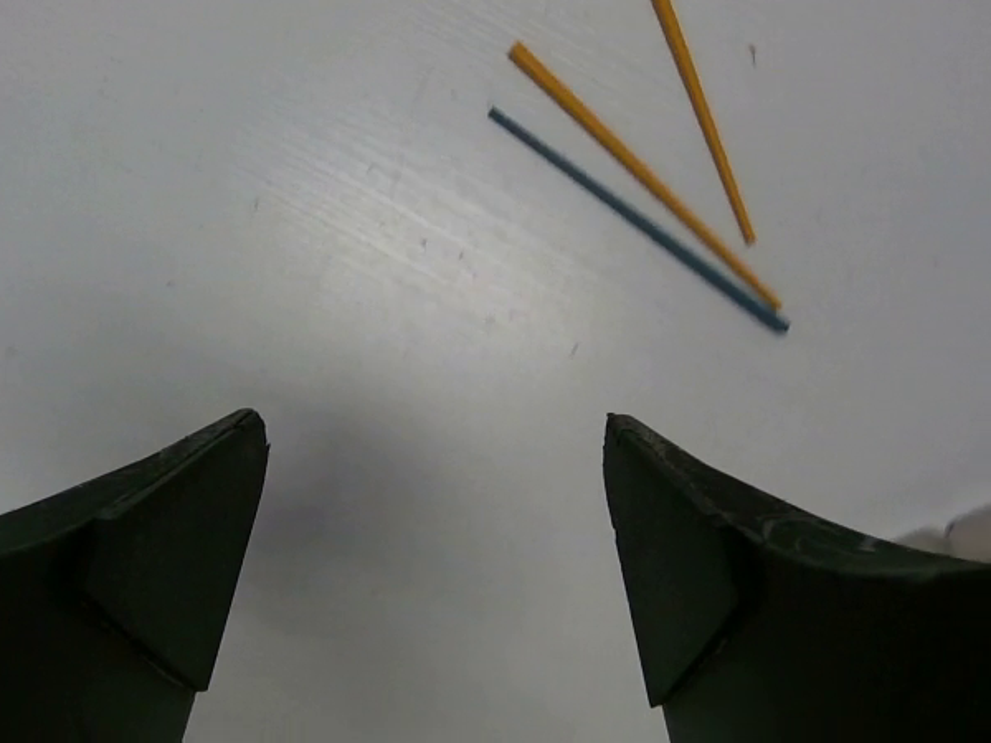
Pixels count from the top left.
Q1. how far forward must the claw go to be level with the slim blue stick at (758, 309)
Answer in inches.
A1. 5.8 in from the fingertips.

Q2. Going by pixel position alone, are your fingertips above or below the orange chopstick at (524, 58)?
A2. In the photo, the fingertips are below the orange chopstick at (524, 58).

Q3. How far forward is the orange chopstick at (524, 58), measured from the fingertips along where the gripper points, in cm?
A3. Roughly 22.0 cm ahead of the tips.

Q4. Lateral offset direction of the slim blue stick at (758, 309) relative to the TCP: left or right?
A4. Hmm, right.

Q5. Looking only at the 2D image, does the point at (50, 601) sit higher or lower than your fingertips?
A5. The point at (50, 601) is lower in the 2D image.

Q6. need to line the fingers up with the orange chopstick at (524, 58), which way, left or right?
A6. That's right.

